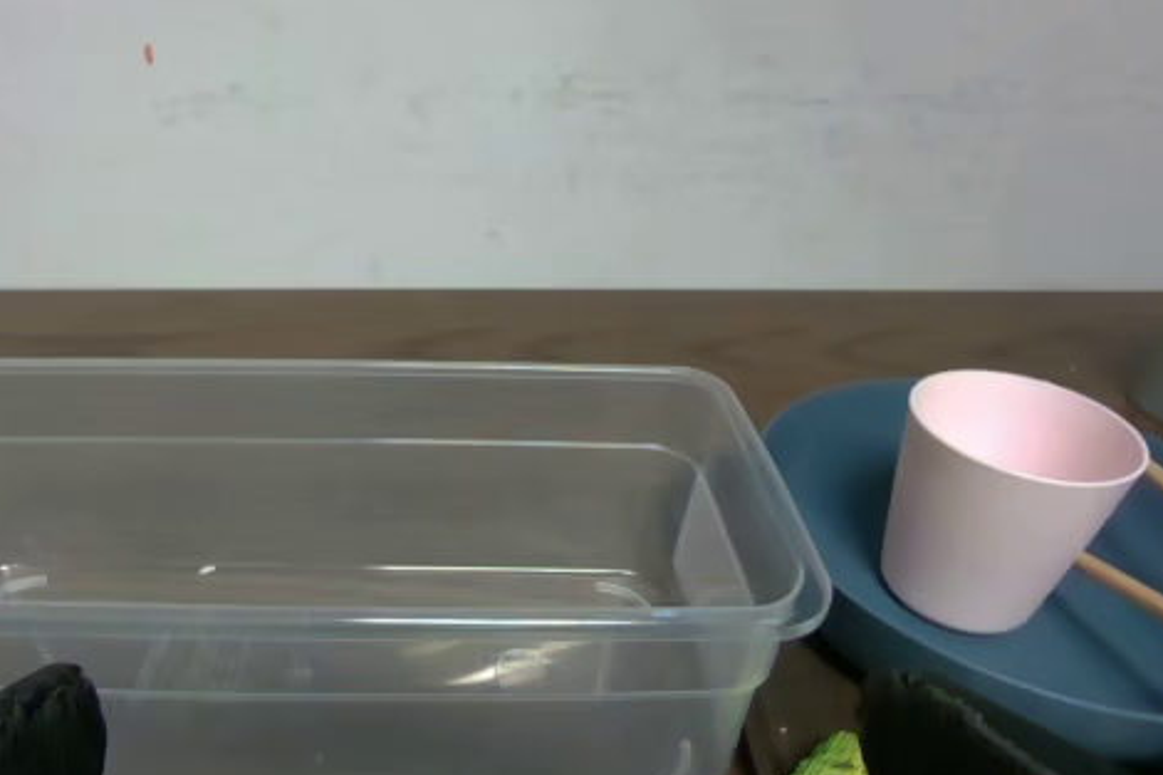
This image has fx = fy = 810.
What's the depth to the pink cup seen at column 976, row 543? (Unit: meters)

0.284 meters

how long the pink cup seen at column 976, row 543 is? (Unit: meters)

0.100 meters

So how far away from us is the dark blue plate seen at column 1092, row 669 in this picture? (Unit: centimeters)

30.0 centimeters

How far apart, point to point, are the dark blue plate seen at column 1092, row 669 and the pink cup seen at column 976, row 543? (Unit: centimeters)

7.6 centimeters

